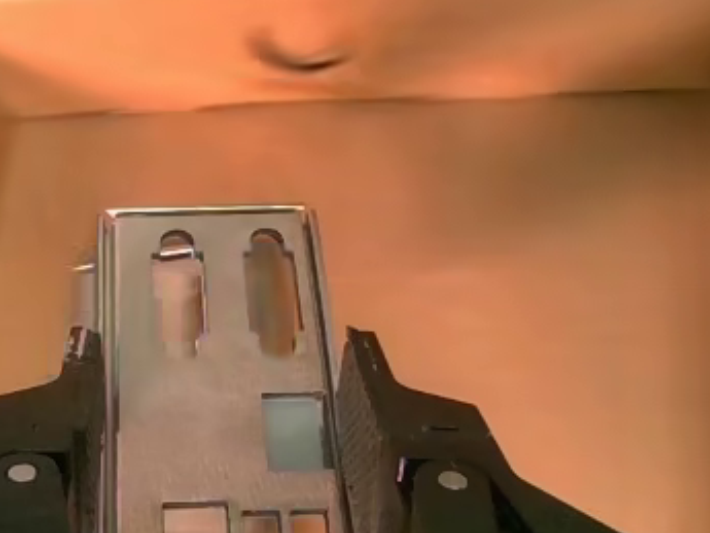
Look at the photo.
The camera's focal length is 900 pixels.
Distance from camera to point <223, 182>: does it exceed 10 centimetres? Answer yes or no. yes
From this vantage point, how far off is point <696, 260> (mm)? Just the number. 219
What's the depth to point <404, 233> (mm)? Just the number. 227
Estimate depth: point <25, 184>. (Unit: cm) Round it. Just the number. 24
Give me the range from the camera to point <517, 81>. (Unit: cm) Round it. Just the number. 23
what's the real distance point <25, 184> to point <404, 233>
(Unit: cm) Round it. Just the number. 10
